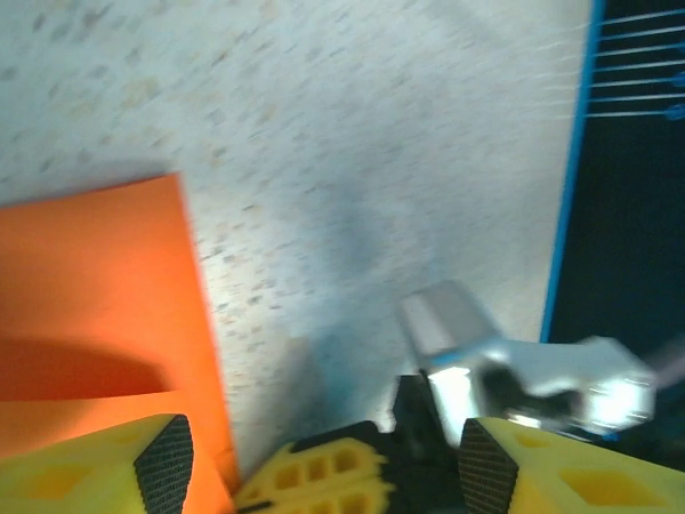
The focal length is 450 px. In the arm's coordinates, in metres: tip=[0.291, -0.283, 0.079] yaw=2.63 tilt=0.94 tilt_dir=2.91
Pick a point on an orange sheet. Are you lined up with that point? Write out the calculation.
Orange sheet: at (82, 330)
Where the gripper would land if it went straight down: (147, 352)
Gap right in the picture: about -0.017 m
Gap up in the picture: about 0.012 m
Picture right, in the arm's axes = (cos(yaw), sin(yaw)) = (cos(2.63), sin(2.63)) = (-0.872, 0.490)
Picture up, in the arm's axes = (-sin(yaw), cos(yaw)) = (-0.490, -0.872)
Move = gap right * picture right + gap up * picture up = -0.017 * (-0.872, 0.490) + 0.012 * (-0.490, -0.872) = (0.009, -0.019) m
New position = tip + move = (0.291, -0.283) + (0.009, -0.019) = (0.300, -0.302) m
Length of the move = sqrt(0.009^2 + (-0.019)^2) = 0.021 m
Lined up (within 0.02 m)? 0.021 >= 0.02, so no
